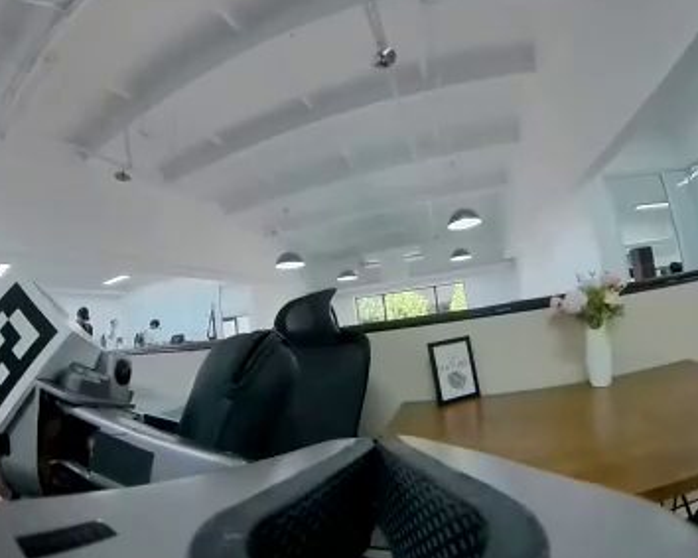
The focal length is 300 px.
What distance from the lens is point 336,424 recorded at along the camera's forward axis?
78.3 centimetres

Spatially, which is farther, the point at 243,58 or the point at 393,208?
the point at 393,208

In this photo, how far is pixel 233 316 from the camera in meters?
5.344

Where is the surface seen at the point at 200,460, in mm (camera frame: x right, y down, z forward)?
(-68, 80, 115)

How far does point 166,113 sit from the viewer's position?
10.121 ft

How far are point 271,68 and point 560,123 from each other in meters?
3.249

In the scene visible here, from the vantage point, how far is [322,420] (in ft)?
2.688

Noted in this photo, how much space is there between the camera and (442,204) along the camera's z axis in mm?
5509

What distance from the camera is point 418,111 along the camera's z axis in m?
3.599

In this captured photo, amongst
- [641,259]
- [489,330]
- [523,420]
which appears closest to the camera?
[523,420]

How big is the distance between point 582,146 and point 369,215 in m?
4.015

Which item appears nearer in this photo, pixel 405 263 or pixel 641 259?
pixel 641 259

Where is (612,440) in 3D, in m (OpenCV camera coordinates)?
(0.488, 0.304, 0.388)

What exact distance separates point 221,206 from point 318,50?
3.515 meters

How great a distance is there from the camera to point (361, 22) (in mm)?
2347

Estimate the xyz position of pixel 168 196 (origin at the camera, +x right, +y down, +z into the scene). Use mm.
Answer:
(-3079, -1411, 4659)

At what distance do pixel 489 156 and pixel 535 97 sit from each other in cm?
135.7

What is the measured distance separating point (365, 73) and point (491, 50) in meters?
1.467

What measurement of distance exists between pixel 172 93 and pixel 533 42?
13.013 ft

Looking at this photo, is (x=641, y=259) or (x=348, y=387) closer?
(x=348, y=387)

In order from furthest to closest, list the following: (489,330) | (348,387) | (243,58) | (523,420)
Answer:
(243,58), (489,330), (348,387), (523,420)

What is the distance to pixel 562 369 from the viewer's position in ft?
2.593

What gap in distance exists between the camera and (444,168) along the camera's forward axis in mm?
4733
